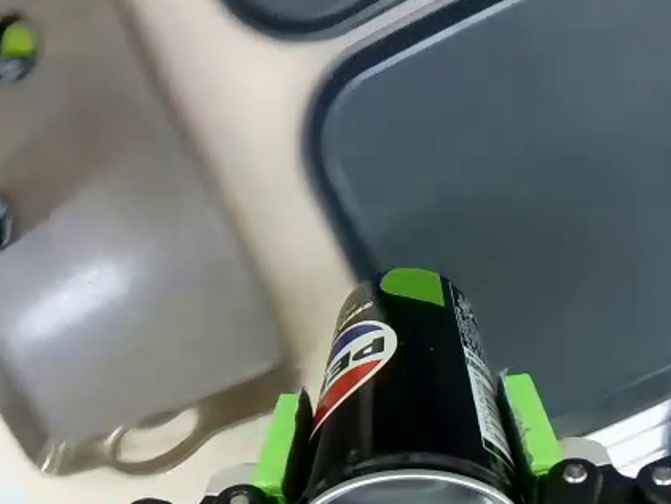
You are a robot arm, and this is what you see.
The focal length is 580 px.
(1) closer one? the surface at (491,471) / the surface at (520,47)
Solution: The surface at (491,471)
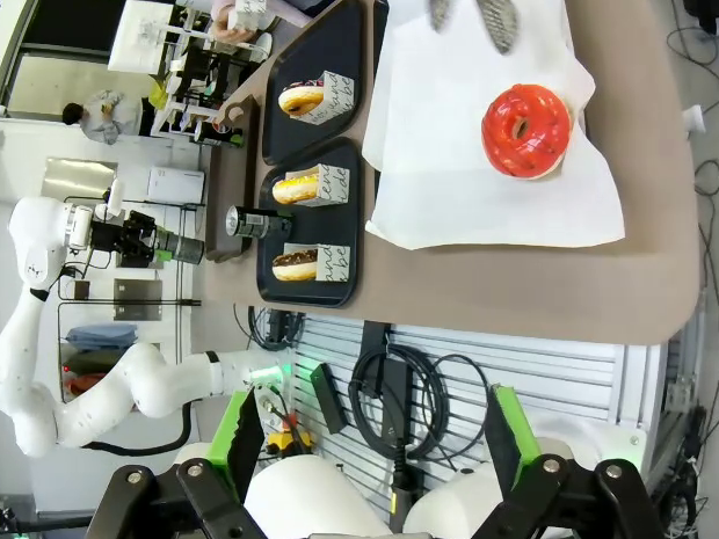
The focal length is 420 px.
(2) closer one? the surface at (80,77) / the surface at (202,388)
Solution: The surface at (202,388)
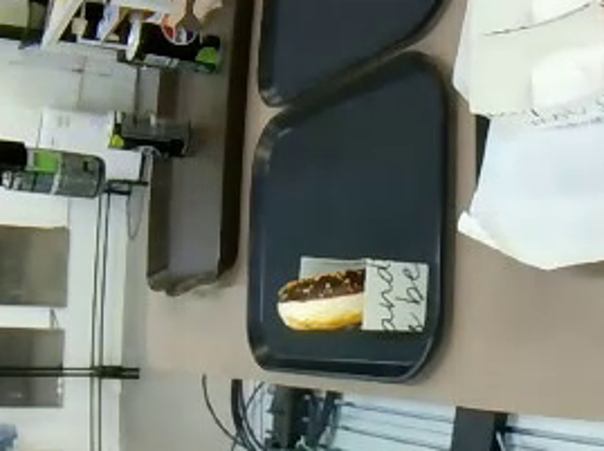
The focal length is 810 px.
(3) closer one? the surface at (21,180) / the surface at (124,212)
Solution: The surface at (21,180)
